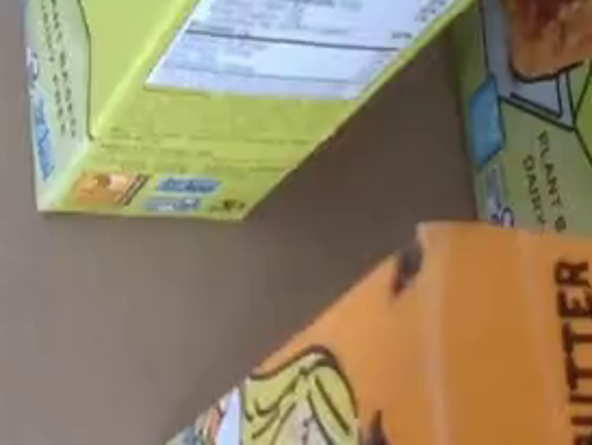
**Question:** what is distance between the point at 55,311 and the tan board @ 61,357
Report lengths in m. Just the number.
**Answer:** 0.010

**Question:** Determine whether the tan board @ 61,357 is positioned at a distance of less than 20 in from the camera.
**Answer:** yes

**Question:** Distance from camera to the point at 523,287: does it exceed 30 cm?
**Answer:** no

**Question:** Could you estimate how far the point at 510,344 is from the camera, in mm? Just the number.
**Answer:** 146

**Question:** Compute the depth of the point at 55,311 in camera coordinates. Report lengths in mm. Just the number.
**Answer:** 285

